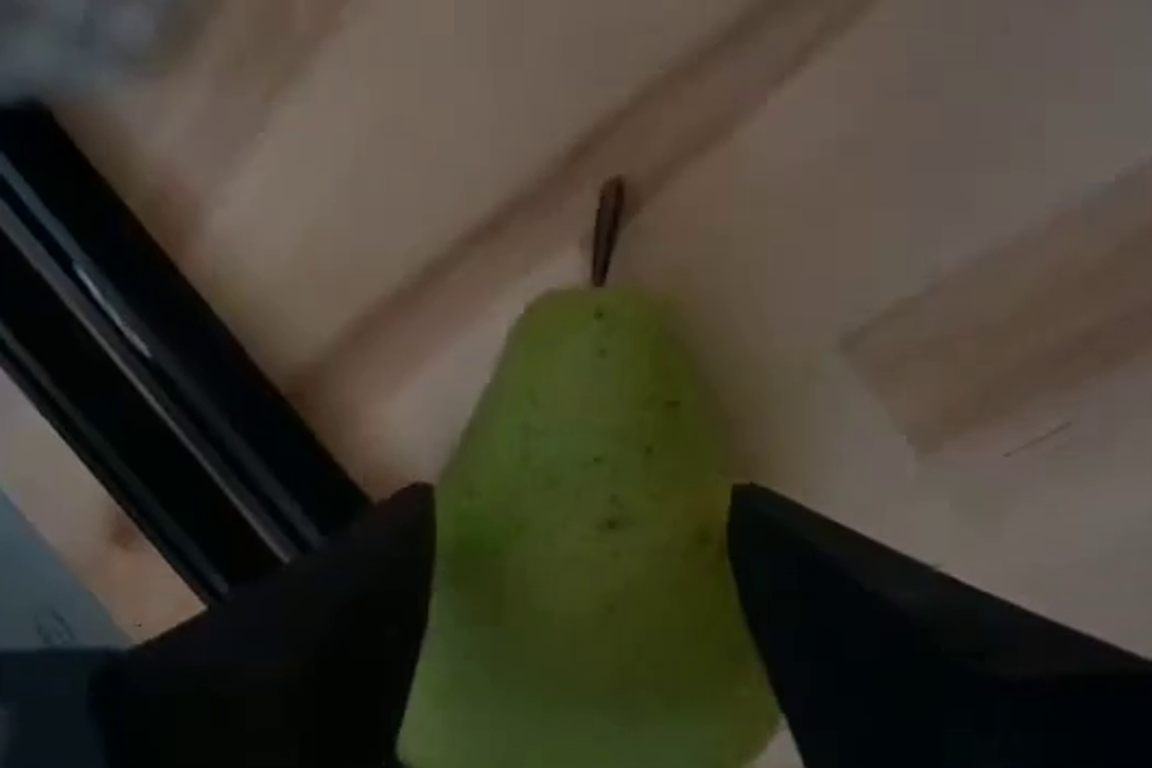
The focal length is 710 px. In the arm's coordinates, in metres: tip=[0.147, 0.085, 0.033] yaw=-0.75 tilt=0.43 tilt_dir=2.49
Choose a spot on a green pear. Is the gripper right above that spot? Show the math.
Green pear: at (587, 523)
Going straight down, the gripper lands at: (593, 520)
Error right in the picture ≈ -0.001 m
Error up in the picture ≈ -0.001 m
Picture right, in the arm's axes = (cos(yaw), sin(yaw)) = (cos(-0.75), sin(-0.75)) = (0.732, -0.682)
Picture up, in the arm's axes = (-sin(yaw), cos(yaw)) = (0.682, 0.732)
Move = error right × picture right + error up × picture up = -0.001 × (0.732, -0.682) + (-0.001) × (0.682, 0.732) = (-0.001, 0.000) m
New position = tip + move = (0.147, 0.085) + (-0.001, 0.000) = (0.146, 0.085) m
Distance to move = √((-0.001)² + 0.000²) = 0.001 m
Lined up (within 0.02 m)? 0.001 < 0.02, so yes
